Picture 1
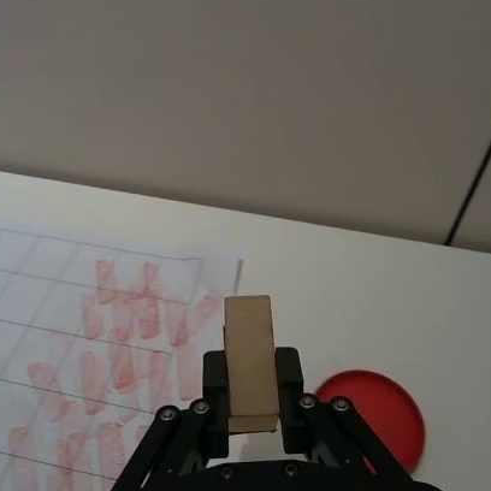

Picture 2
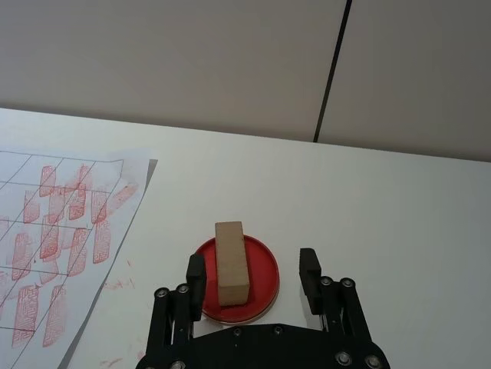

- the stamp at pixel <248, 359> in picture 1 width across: 17 mm
